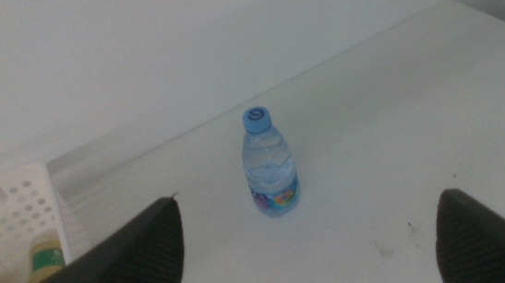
From the image, the width of the bottle at (268, 159) is estimated at 59 mm.
